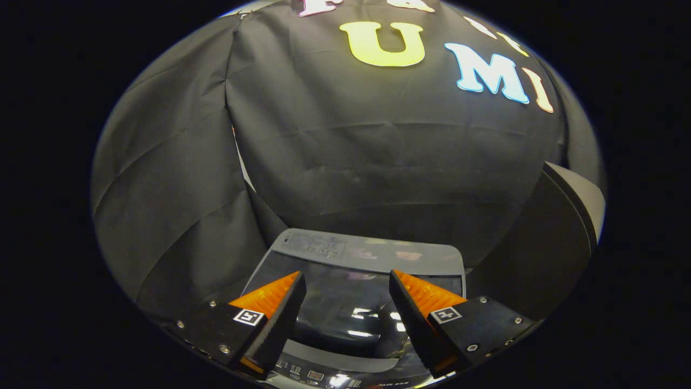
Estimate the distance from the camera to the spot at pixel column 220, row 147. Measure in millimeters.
416mm
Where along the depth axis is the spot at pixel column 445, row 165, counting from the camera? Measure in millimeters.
452mm
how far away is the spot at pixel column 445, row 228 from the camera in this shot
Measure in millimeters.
571mm
